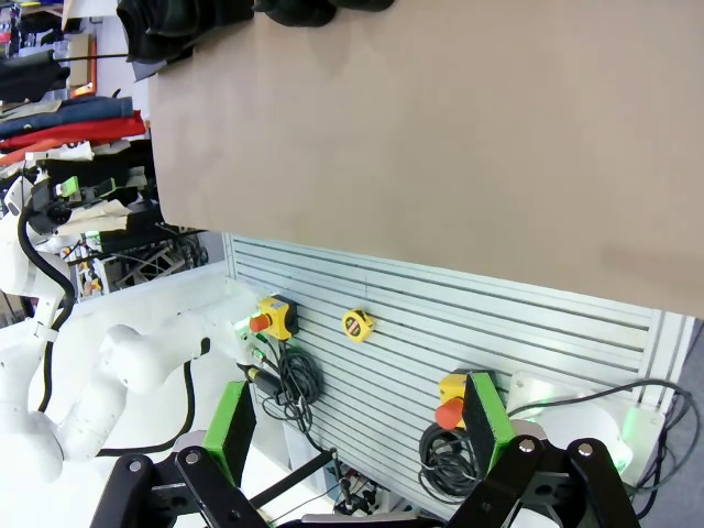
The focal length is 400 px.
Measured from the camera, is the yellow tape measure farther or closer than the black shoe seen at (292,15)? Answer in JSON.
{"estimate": "farther"}
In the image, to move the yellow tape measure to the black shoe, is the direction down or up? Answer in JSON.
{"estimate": "up"}
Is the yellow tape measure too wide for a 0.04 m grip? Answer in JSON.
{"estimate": true}
